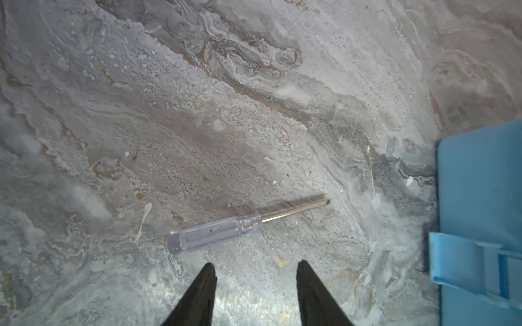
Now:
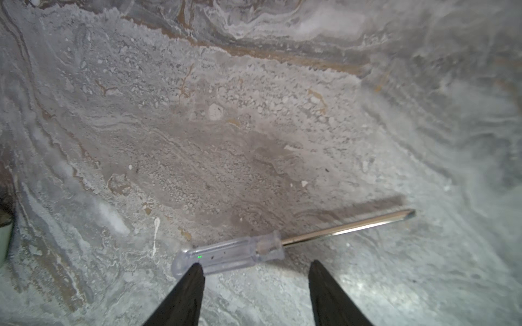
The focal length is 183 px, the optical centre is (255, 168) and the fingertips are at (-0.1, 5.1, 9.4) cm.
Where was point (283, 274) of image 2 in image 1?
[255, 245]
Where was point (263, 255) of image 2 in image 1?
[248, 229]
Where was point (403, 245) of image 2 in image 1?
[323, 221]
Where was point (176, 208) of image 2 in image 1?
[171, 194]
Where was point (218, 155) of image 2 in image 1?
[217, 156]
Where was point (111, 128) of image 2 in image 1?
[111, 116]
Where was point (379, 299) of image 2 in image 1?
[311, 257]
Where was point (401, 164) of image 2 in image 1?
[323, 176]
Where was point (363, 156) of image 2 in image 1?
[306, 169]
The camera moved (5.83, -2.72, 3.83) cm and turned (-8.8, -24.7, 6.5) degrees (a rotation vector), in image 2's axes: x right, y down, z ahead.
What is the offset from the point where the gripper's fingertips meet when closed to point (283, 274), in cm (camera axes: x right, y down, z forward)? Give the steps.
Same point in image 1: (255, 245)
Lens distortion: small
Corrected for the turn = (255, 245) rotated by (8.8, 24.7, -6.5) degrees = (345, 215)
Parallax in x = 345 - 283 = 62 px
Pixels from centre = 345 - 255 = 90 px
Depth = (focal length · move right - pixels from centre · move ahead) / parallax = (183 · 5.83 - 90 · 3.83) / 62 = (1066.89 - 344.7) / 62 = 722.19 / 62 = 11.6 cm
Right of the camera ≈ 1.8 cm
Down from the camera ≈ 6.2 cm
From the fingertips = (right, down, depth) - fingertips = (1.8, 6.2, 11.6) - (-0.1, 5.1, 9.4) = (1.9, 1.1, 2.2) cm
Would closing now pinch that exact spot? no
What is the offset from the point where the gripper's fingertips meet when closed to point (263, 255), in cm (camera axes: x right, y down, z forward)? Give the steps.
Same point in image 1: (248, 229)
Lens distortion: small
Corrected for the turn = (248, 229) rotated by (8.8, 24.7, -6.5) degrees = (335, 198)
Parallax in x = 335 - 263 = 72 px
Pixels from centre = 335 - 255 = 80 px
Depth = (focal length · move right - pixels from centre · move ahead) / parallax = (183 · 5.83 - 80 · 3.83) / 72 = (1066.89 - 306.4) / 72 = 760.49 / 72 = 10.6 cm
Right of the camera ≈ 0.4 cm
Down from the camera ≈ 4.7 cm
From the fingertips = (right, down, depth) - fingertips = (0.4, 4.7, 10.6) - (-0.1, 5.1, 9.4) = (0.5, -0.4, 1.2) cm
Would closing now pinch that exact spot? maybe
